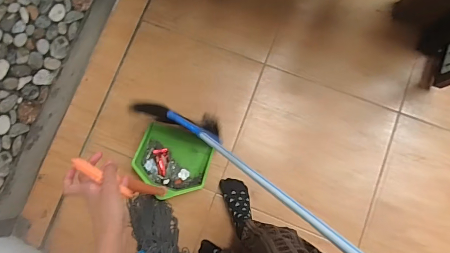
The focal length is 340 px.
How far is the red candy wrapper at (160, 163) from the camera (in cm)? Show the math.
Opposite edges: (163, 148), (163, 178)
Actual size ~ 10.5 cm
Size in pixels = 178 - 148 = 30 px
Depth = focal length * actual size / size in pixels = 340 * 10.5 / 30 = 119.0 cm
